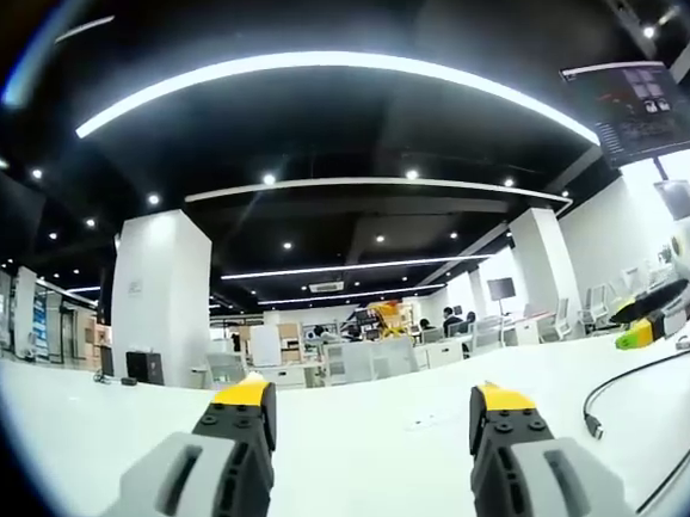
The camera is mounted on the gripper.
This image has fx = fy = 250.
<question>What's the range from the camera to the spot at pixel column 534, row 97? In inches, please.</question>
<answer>The camera is 54.3 in from the spot at pixel column 534, row 97.</answer>
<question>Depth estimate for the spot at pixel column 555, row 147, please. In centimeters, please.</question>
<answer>The spot at pixel column 555, row 147 sits about 231.6 cm away.</answer>
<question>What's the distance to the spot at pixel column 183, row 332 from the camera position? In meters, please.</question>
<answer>Estimated at 2.292 m.</answer>
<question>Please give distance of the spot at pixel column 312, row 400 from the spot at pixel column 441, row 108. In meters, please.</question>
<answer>About 2.661 m apart.</answer>
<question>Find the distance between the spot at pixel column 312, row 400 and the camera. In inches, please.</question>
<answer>Close to 26.9 in.</answer>
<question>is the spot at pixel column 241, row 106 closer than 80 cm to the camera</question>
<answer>nope</answer>
